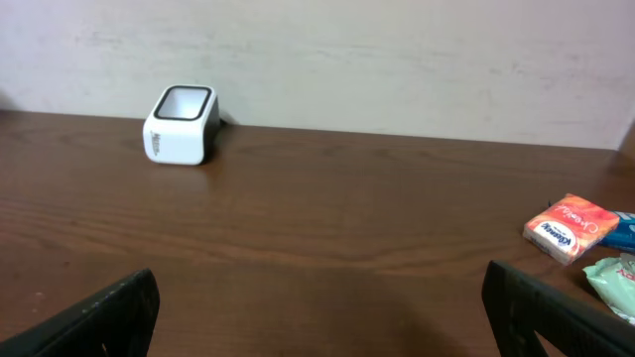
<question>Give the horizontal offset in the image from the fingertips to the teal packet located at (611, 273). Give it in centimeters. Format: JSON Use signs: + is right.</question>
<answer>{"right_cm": 26.5}</answer>
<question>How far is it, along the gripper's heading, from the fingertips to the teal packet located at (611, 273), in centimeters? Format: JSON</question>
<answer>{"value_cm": 15.5}</answer>
